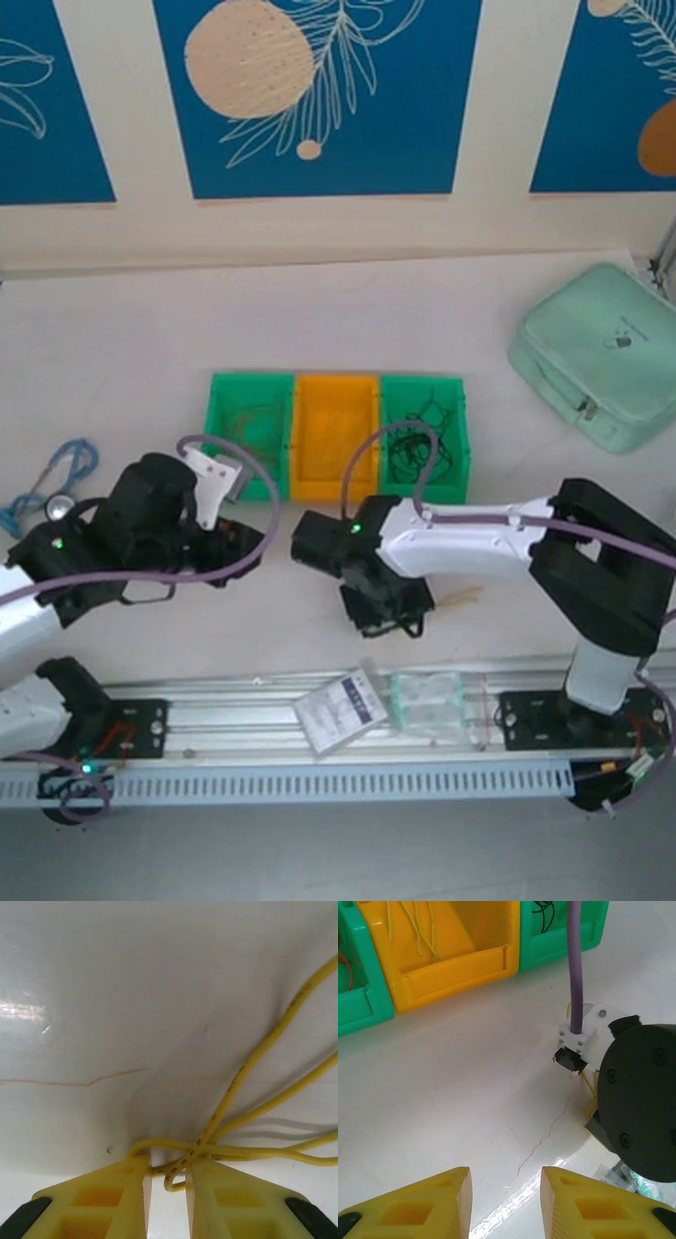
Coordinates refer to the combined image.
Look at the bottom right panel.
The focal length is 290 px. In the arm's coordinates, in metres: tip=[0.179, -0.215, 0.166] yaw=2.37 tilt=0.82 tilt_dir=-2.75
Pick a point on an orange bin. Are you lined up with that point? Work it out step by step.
Orange bin: at (457, 963)
Spot straight below the gripper: (433, 1170)
Offset right in the image ≈ 0.003 m
Offset up in the image ≈ 0.158 m
Image right, in the arm's axes = (cos(yaw), sin(yaw)) = (cos(2.37), sin(2.37)) = (-0.717, 0.697)
Image up, in the arm's axes = (-sin(yaw), cos(yaw)) = (-0.697, -0.717)
Move = offset right · image right + offset up · image up = 0.003 · (-0.717, 0.697) + 0.158 · (-0.697, -0.717) = (-0.112, -0.111) m
Goal = tip + move = (0.179, -0.215) + (-0.112, -0.111) = (0.067, -0.326) m
Distance to move = √((-0.112)² + (-0.111)²) = 0.158 m
Lined up (within 0.02 m)? 0.158 ≥ 0.02, so no
